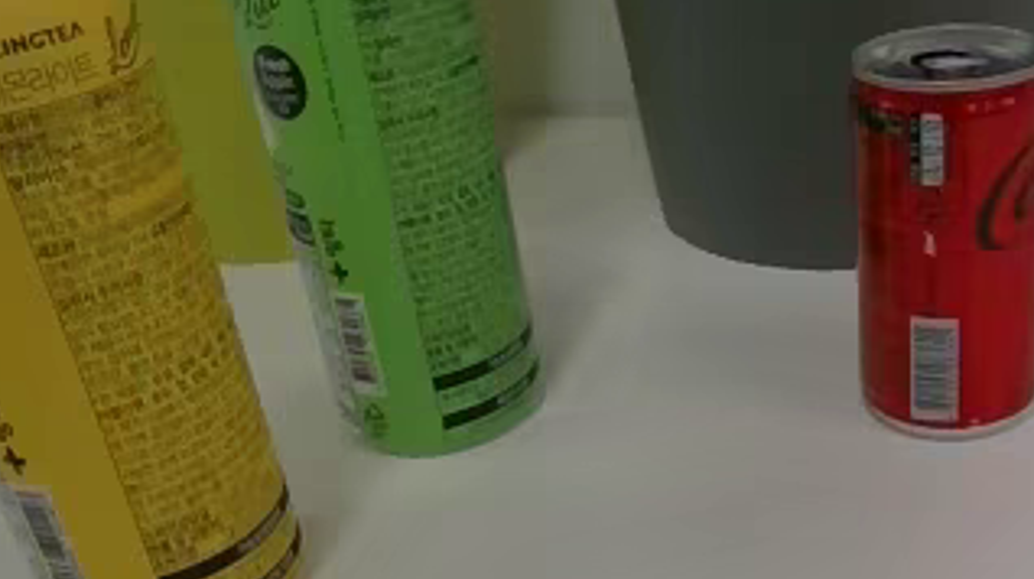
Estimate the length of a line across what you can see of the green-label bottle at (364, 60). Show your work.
Real span ~ 6.1 cm
Endpoints: (250, 81), (480, 39)
Span in the image = sqrt((480 - 250)**2 + (81 - 39)**2) = 234 px
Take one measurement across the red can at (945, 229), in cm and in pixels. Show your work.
Real span ~ 11.3 cm
Endpoints: (938, 434), (954, 25)
Span in the image = sqrt((954 - 938)**2 + (434 - 25)**2) = 409 px
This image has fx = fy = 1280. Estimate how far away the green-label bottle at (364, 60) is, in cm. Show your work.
Distance from the camera = focal length * real span / span in the image = 1280 * 6.1 / 234 = 33.4 cm
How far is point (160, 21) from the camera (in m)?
0.466
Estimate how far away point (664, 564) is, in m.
0.327
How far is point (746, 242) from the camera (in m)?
0.478
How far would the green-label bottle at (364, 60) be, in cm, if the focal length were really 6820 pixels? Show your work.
Distance from the camera = focal length * real span / span in the image = 6820 * 6.1 / 234 = 177.8 cm
